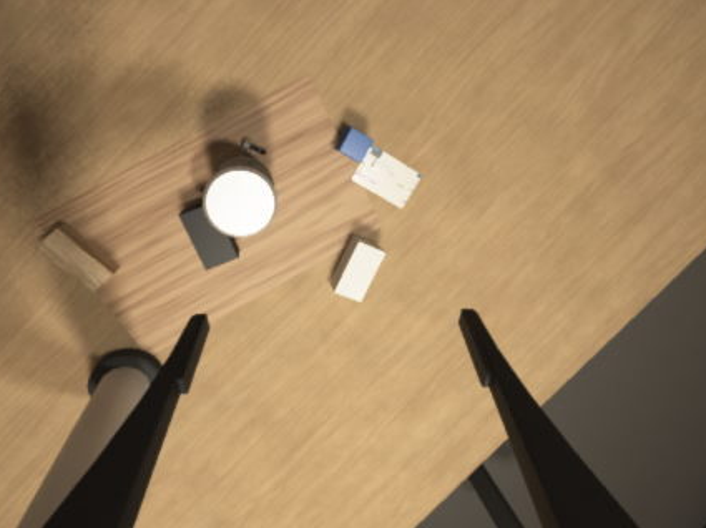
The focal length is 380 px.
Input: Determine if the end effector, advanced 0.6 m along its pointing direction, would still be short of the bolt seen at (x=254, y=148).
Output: no
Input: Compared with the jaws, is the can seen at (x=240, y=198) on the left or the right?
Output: left
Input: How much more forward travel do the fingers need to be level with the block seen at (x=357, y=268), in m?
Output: 0.317 m
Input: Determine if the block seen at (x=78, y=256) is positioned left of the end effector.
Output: yes
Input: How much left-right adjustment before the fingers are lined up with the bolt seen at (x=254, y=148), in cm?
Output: left: 9.5 cm
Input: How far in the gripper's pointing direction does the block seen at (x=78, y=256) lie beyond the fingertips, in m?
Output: 0.277 m
